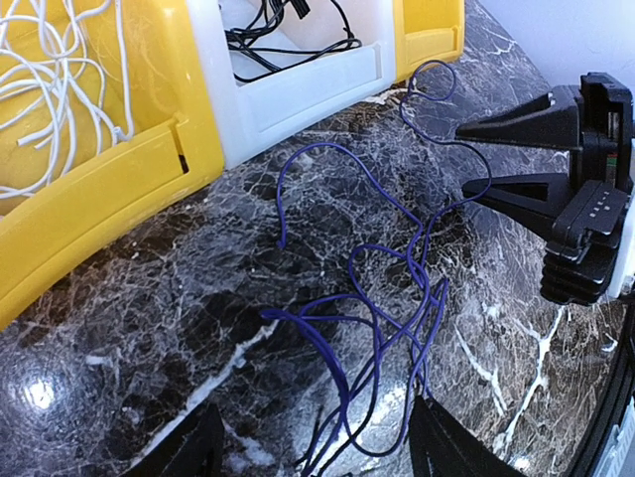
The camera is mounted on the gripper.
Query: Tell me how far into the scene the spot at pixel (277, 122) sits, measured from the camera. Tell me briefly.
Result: The camera sees the spot at pixel (277, 122) at a depth of 0.134 m.
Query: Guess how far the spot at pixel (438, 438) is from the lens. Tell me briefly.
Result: The depth of the spot at pixel (438, 438) is 0.069 m.
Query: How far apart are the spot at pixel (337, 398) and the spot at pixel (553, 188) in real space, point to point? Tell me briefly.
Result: Going straight from the spot at pixel (337, 398) to the spot at pixel (553, 188) covers 0.176 m.
